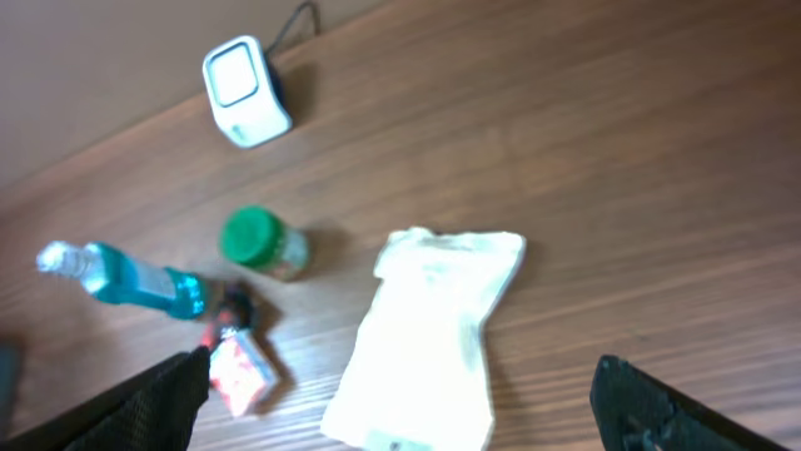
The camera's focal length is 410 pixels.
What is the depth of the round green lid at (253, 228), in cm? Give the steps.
True span ≈ 6.2 cm
Opposite edges: (242, 263), (260, 207)
Span in pixels = √((260 − 242)² + (263 − 207)²) = 59 px
Distance = focal length × true span ÷ span in pixels = 410 × 6.2 ÷ 59 = 43.1 cm
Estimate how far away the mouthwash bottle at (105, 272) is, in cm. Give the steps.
True span ≈ 18.1 cm
Opposite edges: (42, 251), (205, 307)
Span in pixels = √((205 − 42)² + (307 − 251)²) = 172 px
Distance = focal length × true span ÷ span in pixels = 410 × 18.1 ÷ 172 = 43.1 cm
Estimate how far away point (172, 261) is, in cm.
57.0
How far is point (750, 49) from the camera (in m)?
0.404
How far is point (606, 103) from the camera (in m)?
0.434
